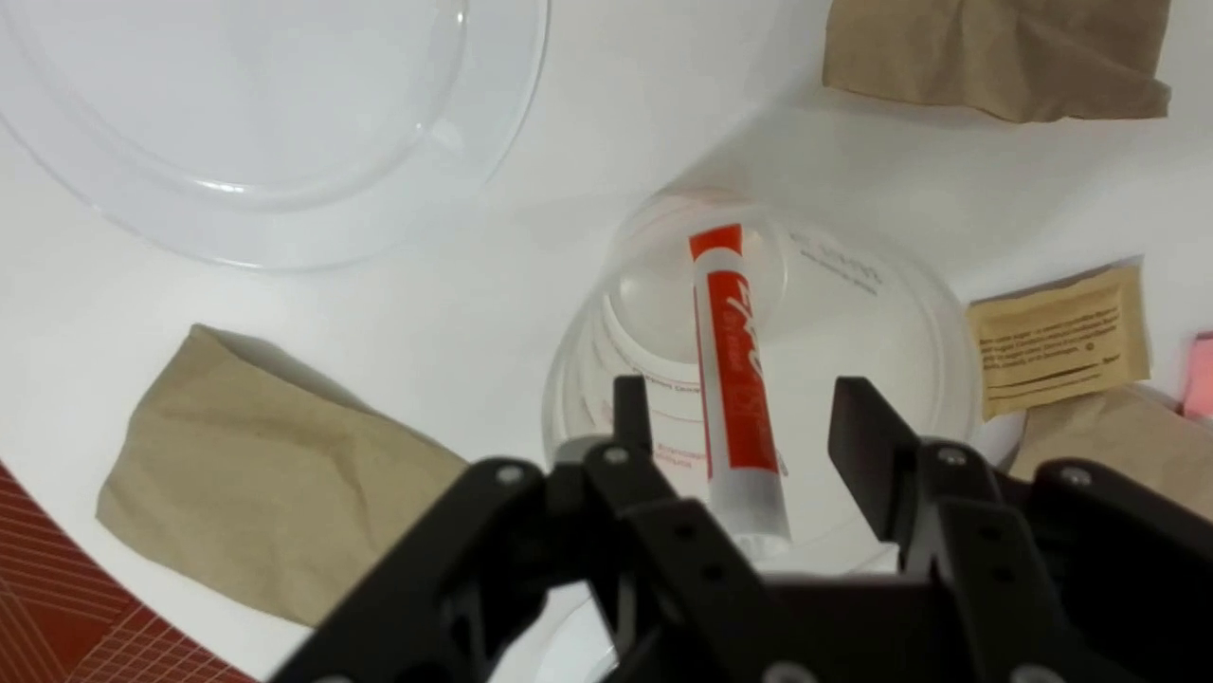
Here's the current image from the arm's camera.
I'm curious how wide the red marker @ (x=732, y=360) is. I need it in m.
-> 0.017 metres.
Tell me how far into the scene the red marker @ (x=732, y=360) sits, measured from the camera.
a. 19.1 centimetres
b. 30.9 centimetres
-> a
